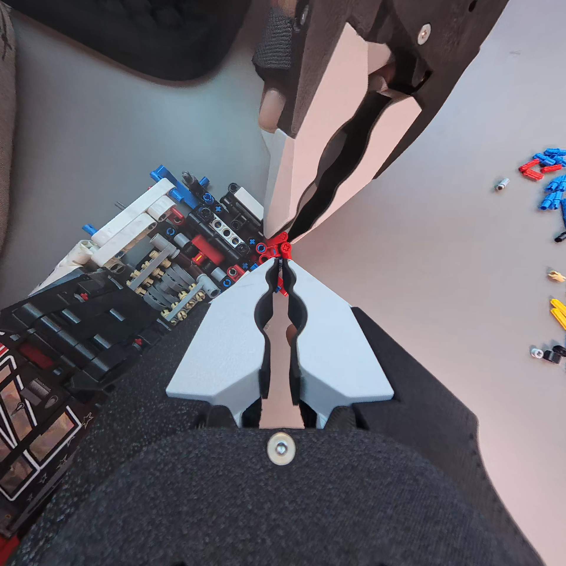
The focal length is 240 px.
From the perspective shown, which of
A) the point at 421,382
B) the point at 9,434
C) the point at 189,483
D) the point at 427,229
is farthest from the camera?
the point at 427,229

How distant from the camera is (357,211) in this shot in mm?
189

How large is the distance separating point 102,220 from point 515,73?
0.348 m

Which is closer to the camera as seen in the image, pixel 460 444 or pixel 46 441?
pixel 460 444

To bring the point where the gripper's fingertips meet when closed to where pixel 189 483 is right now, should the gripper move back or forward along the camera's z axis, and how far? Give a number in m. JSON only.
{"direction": "back", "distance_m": 0.108}

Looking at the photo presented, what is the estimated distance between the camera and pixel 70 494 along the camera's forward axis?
0.151 ft

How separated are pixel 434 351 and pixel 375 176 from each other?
15.1 cm

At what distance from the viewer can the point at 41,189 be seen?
0.554ft

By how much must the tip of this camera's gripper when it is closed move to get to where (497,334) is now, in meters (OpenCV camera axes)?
(0.183, 0.058, 0.050)

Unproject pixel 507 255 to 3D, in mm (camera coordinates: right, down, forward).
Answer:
(190, -23, 201)

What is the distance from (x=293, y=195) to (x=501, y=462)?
285 mm

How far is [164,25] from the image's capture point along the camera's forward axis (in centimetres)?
15.5

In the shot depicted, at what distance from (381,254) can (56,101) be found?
26.2 centimetres

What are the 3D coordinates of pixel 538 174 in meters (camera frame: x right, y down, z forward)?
(0.211, -0.090, 0.196)

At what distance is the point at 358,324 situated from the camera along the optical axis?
0.284 ft

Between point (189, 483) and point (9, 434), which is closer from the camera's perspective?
point (189, 483)

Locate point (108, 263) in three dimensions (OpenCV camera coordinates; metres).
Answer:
(-0.096, -0.011, 0.131)

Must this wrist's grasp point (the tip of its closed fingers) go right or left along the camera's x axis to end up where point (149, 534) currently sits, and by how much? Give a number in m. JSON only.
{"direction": "left", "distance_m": 0.022}

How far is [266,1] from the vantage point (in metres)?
0.177

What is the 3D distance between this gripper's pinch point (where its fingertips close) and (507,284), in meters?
0.198

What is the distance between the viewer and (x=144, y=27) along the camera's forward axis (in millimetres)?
155

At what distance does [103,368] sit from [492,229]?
27.8cm

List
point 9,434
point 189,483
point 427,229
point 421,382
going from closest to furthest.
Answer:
point 189,483, point 421,382, point 9,434, point 427,229

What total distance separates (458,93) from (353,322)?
0.756 feet

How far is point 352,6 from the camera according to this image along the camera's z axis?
0.082 meters

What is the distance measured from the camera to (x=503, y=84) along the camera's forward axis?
0.195 m
